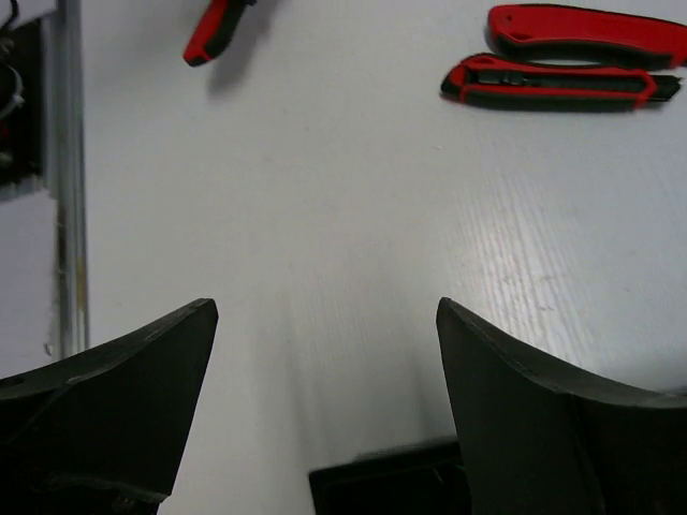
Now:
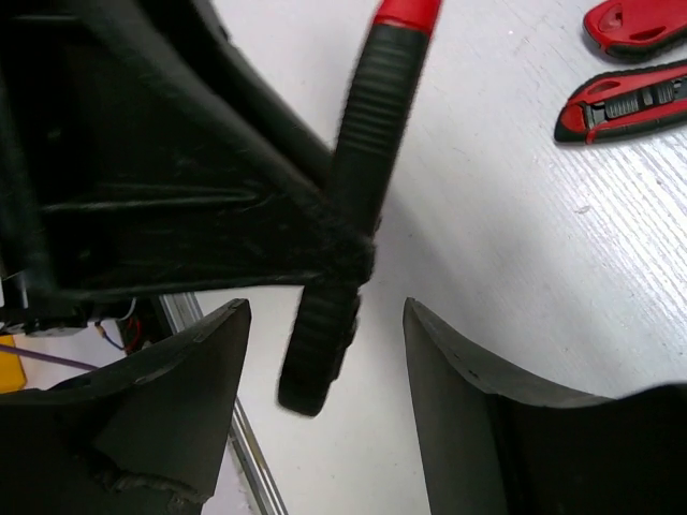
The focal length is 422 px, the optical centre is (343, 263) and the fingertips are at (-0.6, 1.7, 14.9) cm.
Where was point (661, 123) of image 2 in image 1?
[508, 99]
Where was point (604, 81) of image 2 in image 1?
[485, 57]
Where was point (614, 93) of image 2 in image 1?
[488, 67]
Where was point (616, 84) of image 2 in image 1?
[491, 62]
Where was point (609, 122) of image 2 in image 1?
[477, 85]
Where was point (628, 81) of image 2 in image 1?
[499, 62]
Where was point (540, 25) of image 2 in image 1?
[462, 10]
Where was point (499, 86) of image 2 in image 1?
[419, 41]
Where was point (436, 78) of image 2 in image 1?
[377, 19]
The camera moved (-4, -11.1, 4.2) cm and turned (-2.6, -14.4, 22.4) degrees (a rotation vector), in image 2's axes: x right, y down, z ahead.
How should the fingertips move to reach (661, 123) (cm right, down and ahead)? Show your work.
In image 1: (508, 99)
Lens distortion: small
Corrected for the turn = (508, 99) rotated by (2.6, 14.4, -22.4) degrees = (553, -26)
Parallax in y = -26 − 123 = -149 px
Pixels from centre = -26 − 263 = -289 px
Depth = (focal length × move down − pixels from centre × move ahead) / parallax = (422 × (-11.1) − (-289) × 4.2) / (-149) = (-4684.2 − (-1213.8)) / (-149) = -3470.4 / (-149) = 23.3 cm
Right of the camera ≈ 17.8 cm
Down from the camera ≈ -7.9 cm
From the fingertips = (right, down, depth) − fingertips = (17.8, -7.9, 23.3) − (-0.6, 1.7, 14.9) = (18.4, -9.6, 8.4) cm
Between the fingers? no
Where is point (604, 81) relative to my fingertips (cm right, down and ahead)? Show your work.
In image 1: (485, 57)
Lens distortion: small
Corrected for the turn = (485, 57) rotated by (2.6, 14.4, -22.4) degrees = (509, -55)
Parallax in y = -55 − 81 = -136 px
Pixels from centre = -55 − 263 = -318 px
Depth = (focal length × move down − pixels from centre × move ahead) / parallax = (422 × (-11.1) − (-318) × 4.2) / (-136) = (-4684.2 − (-1335.6)) / (-136) = -3348.6 / (-136) = 24.6 cm
Right of the camera ≈ 15.5 cm
Down from the camera ≈ -10.8 cm
From the fingertips = (right, down, depth) − fingertips = (15.5, -10.8, 24.6) − (-0.6, 1.7, 14.9) = (16.1, -12.5, 9.7) cm
Between the fingers? no
